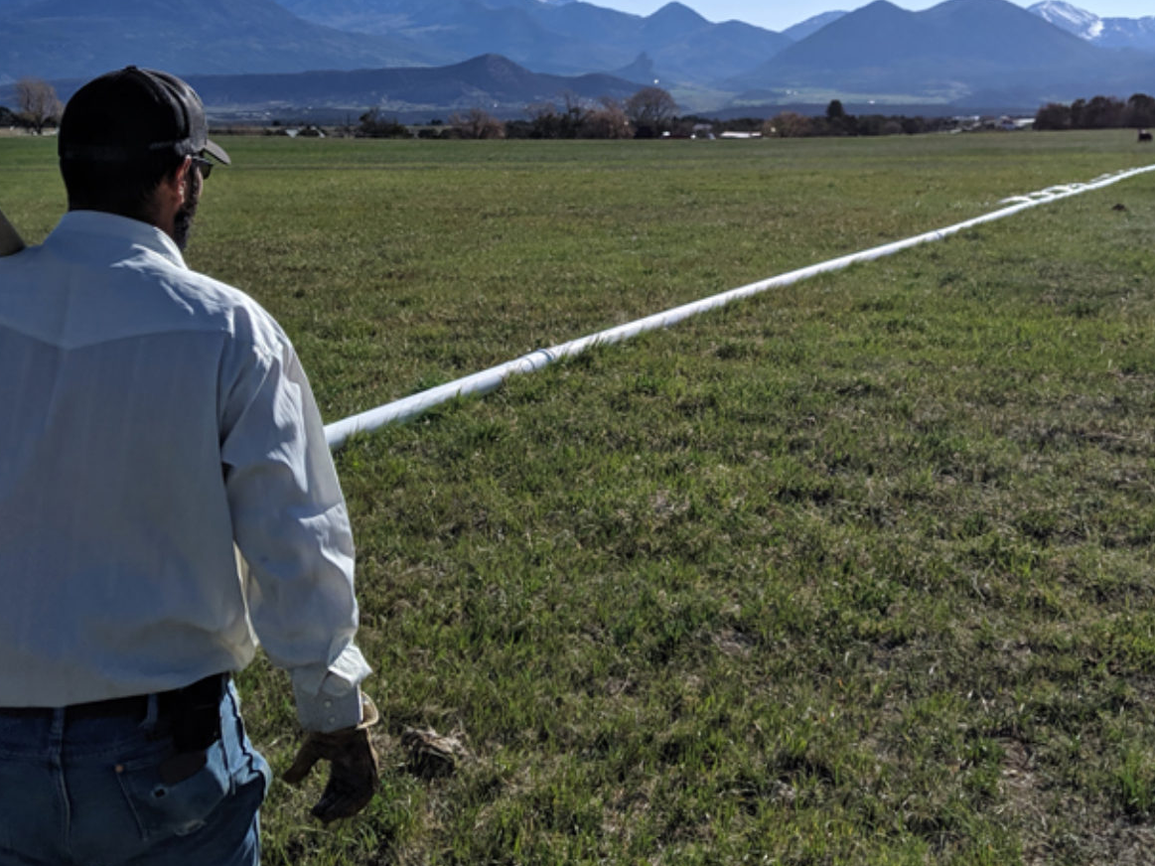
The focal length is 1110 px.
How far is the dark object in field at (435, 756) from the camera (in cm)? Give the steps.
Opposite edges: (406, 753), (469, 753)
Actual size ≈ 19.7 cm
Size in the image = 469 − 406 = 63 px
Depth = focal length × actual size / size in the image = 1110 × 19.7 / 63 = 347.1 cm
